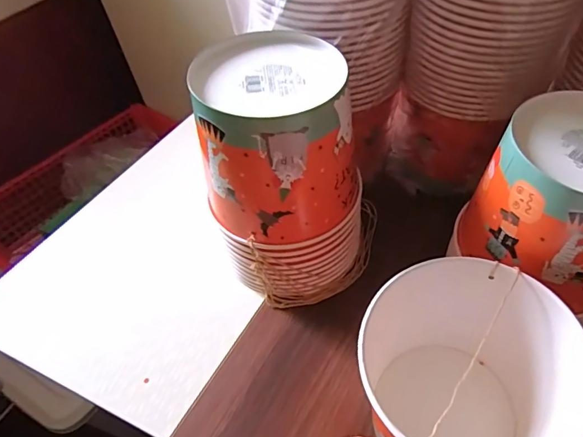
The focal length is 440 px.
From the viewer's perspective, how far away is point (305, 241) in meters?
0.433

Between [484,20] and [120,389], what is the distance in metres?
0.481

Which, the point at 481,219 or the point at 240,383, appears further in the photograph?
the point at 240,383

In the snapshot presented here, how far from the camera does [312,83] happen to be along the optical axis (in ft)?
1.278

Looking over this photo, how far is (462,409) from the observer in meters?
0.375

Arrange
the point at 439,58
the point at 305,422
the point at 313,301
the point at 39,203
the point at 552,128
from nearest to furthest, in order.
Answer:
the point at 552,128, the point at 305,422, the point at 439,58, the point at 313,301, the point at 39,203

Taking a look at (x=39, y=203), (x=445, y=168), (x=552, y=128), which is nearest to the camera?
(x=552, y=128)

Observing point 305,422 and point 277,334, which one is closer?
point 305,422

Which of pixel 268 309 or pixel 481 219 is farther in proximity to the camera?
pixel 268 309

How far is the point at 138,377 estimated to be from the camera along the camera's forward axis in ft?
1.458

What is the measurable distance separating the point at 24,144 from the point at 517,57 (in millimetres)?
1228

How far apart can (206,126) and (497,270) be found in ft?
0.876

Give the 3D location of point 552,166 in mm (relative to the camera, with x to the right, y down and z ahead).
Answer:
(200, -40, 317)

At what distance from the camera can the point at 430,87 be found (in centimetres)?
46.4

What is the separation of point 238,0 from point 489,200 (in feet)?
1.068

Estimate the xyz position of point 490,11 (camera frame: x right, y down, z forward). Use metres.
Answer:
(0.174, -0.179, 0.378)

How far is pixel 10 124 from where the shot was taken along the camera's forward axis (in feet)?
3.827

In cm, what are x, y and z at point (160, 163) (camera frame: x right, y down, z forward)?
(-18.8, -7.7, 68.9)

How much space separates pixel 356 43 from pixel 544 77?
203 mm

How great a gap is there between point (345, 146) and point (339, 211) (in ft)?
0.227

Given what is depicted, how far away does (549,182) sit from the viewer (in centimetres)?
30.7

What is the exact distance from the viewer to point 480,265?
1.115 ft

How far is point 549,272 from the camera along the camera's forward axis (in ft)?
1.094
